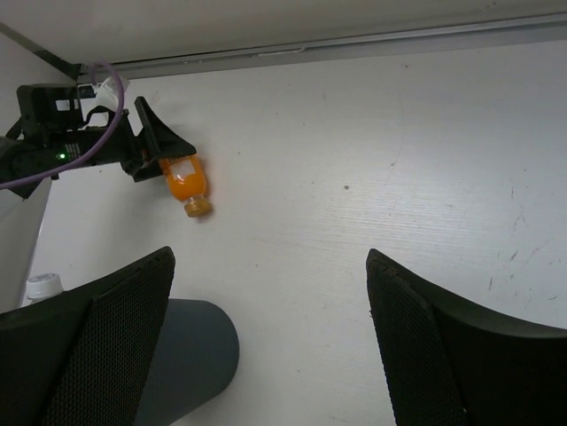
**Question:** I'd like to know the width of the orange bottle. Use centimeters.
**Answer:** 6.1

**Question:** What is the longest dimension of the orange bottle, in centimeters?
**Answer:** 10.3

